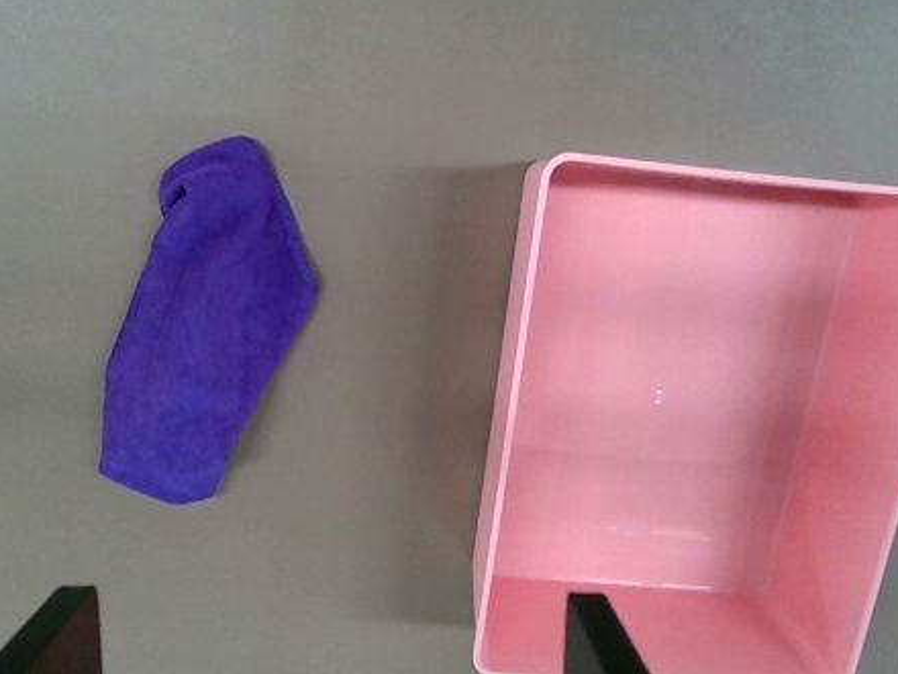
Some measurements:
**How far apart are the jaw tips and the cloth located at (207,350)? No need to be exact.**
around 37cm

